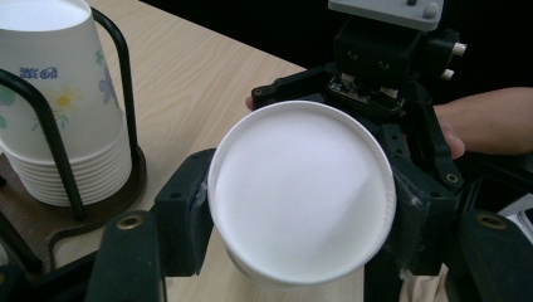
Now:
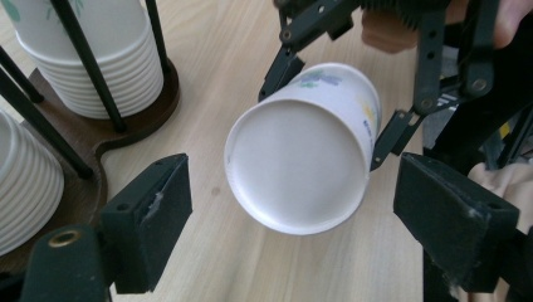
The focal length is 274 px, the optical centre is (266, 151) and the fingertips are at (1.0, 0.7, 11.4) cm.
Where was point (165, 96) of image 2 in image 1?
[130, 184]
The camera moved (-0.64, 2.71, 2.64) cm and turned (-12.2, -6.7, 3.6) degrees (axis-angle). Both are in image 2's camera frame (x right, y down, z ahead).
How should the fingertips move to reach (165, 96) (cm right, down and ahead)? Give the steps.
Match in image 1: (130, 184)
Lens distortion: small
With the camera's turn undone = (130, 184) rotated by (12.2, 6.7, -3.6) degrees = (169, 132)
Disparity in y = 132 - 96 = 36 px
Pixels from centre = 132 - 151 = -19 px
Depth = (focal length * move down - pixels from centre * move ahead) / disparity = (274 * 2.71 - (-19) * 2.64) / 36 = (742.54 - (-50.16)) / 36 = 792.7 / 36 = 22.0 cm
Right of the camera = (x - centre x) * depth / focal length = (165 - 266) * 22.0 / 274 = -8.1 cm
Down from the camera = (y - centre y) * depth / focal length = (96 - 151) * 22.0 / 274 = -4.4 cm
Offset = (right, down, depth) - fingertips = (-8.1, -4.4, 22.0) - (1.0, 0.7, 11.4) = (-9.1, -5.1, 10.6) cm
Is that point where the fingertips would close? no
